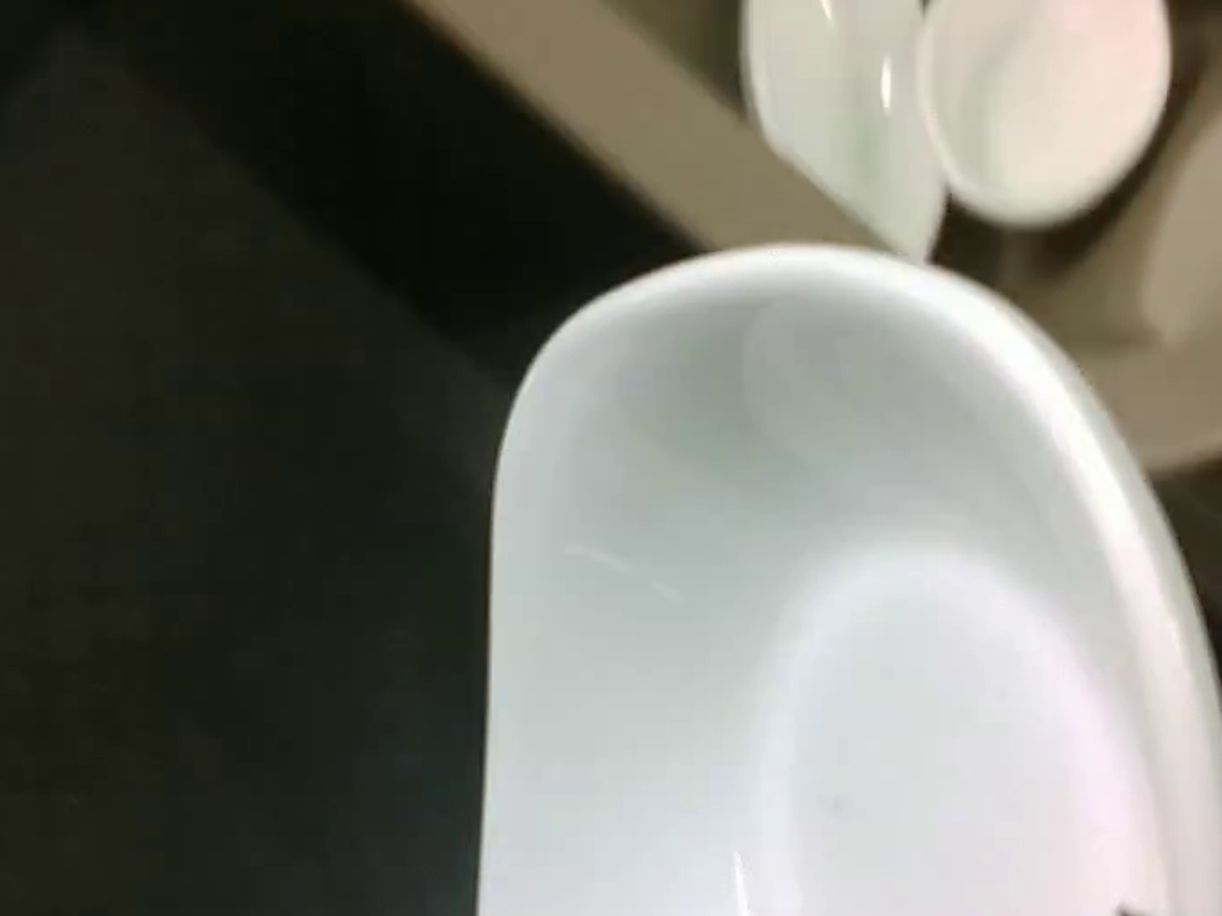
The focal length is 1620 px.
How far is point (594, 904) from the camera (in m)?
0.16
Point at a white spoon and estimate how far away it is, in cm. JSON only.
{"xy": [1045, 33], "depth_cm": 29.8}
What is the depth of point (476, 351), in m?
0.31
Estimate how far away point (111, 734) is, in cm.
29.9
